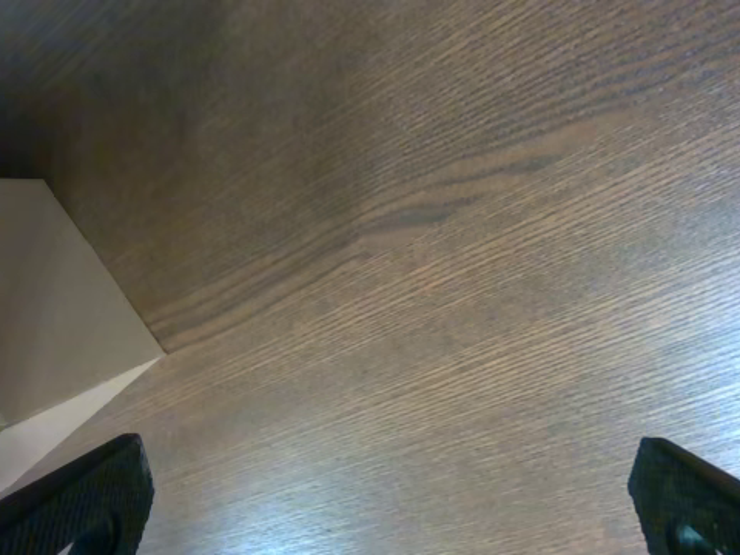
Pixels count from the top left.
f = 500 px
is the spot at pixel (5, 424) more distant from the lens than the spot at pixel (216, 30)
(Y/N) N.
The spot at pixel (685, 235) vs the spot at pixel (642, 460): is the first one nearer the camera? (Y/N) N.
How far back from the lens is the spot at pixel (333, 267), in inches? 10.5 in.
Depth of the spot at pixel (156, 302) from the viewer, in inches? 12.2 in.
